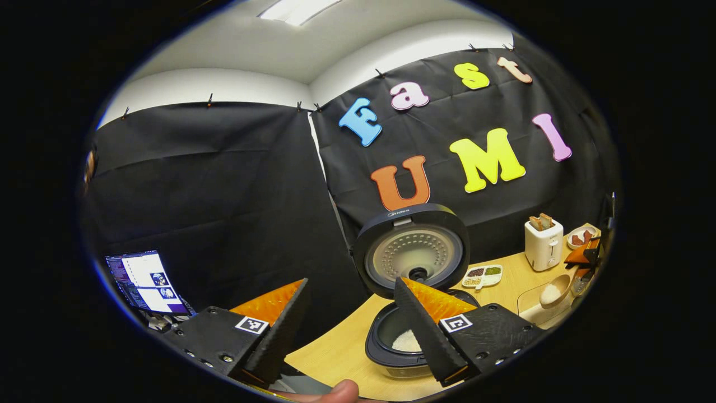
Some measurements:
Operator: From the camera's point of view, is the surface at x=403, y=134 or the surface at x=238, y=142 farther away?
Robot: surface at x=403, y=134
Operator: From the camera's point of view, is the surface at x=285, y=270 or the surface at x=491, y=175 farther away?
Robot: surface at x=285, y=270
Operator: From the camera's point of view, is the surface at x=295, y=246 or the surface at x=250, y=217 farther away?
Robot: surface at x=295, y=246
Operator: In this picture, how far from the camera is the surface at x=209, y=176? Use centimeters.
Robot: 59.8
